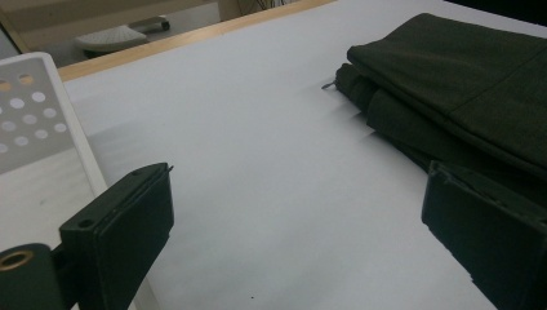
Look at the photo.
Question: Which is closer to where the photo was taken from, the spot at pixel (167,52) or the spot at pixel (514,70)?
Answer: the spot at pixel (514,70)

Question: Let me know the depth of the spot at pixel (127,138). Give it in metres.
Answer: 0.271 m

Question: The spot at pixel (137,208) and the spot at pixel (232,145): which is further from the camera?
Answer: the spot at pixel (232,145)

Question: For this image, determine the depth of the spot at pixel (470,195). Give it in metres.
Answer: 0.073 m

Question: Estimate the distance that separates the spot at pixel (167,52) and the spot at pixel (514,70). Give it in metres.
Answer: 0.394 m

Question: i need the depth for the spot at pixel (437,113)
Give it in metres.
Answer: 0.206 m

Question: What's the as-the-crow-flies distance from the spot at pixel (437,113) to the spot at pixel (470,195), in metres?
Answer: 0.157 m

